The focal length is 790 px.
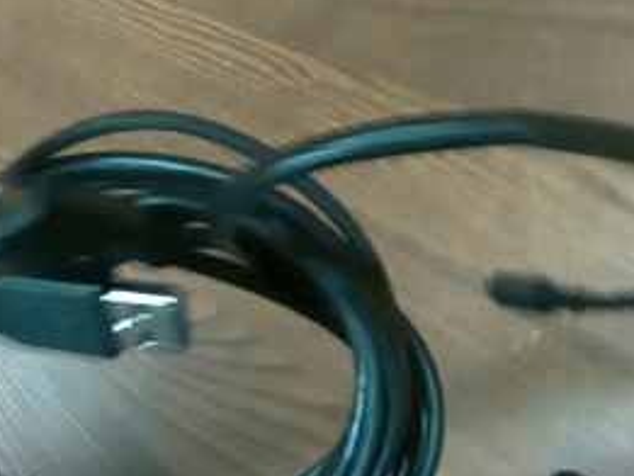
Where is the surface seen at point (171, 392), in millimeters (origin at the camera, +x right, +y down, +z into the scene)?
(-91, 95, 488)

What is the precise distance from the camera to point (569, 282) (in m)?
0.37

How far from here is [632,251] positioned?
35.5 centimetres

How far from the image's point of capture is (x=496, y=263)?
1.278 feet

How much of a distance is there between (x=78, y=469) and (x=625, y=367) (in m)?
0.35

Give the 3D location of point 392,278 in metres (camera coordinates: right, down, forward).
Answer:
(0.039, 0.021, 0.420)

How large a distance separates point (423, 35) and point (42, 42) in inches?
14.38

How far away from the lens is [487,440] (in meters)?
0.37

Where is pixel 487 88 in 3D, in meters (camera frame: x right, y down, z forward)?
(0.089, -0.078, 0.414)

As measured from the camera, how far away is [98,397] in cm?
52.3

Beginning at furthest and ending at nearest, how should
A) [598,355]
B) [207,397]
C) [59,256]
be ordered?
[207,397] → [598,355] → [59,256]

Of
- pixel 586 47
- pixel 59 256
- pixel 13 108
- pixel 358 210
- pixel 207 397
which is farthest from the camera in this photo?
pixel 13 108

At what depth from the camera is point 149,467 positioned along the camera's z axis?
1.590 ft

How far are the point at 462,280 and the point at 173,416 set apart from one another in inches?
7.97

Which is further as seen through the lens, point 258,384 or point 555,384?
point 258,384

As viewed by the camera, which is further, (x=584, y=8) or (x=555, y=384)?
(x=584, y=8)

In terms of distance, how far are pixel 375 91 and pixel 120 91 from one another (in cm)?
22.5

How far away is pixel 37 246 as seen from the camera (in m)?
0.14

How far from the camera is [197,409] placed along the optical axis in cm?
47.4

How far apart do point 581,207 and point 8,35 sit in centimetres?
53.6

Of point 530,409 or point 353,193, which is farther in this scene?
point 353,193

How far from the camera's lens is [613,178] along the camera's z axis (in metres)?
0.37

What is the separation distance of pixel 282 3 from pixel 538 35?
0.18 meters
